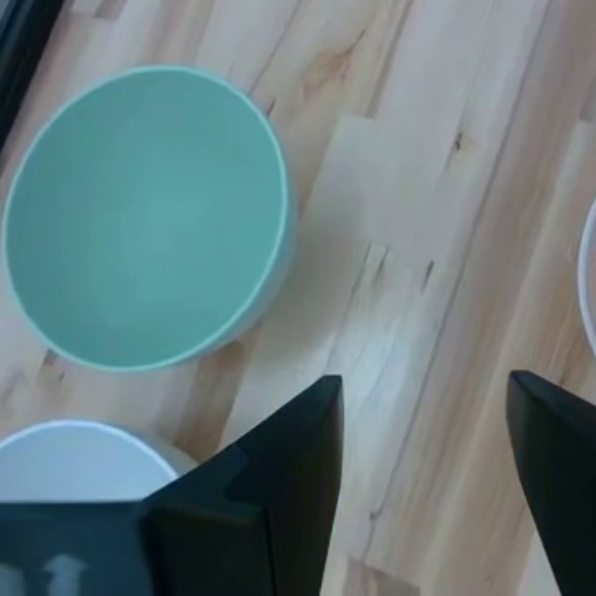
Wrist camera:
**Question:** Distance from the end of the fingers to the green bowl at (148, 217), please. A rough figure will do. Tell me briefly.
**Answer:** The green bowl at (148, 217) is located 0.26 metres from the end effector's fingertips.

